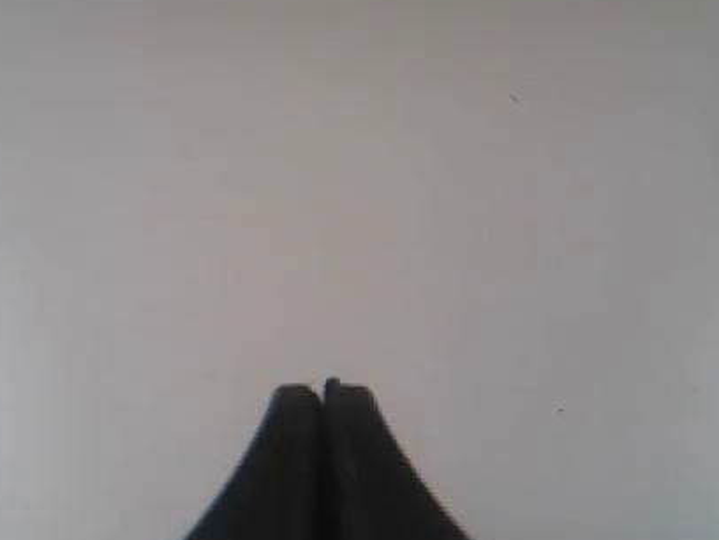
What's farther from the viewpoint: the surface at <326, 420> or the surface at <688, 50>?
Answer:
the surface at <688, 50>
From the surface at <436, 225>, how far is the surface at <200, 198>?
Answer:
about 0.092 metres
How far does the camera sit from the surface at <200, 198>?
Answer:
about 0.335 metres
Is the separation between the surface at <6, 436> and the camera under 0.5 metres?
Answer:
yes
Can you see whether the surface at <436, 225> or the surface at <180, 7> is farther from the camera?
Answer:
the surface at <180, 7>
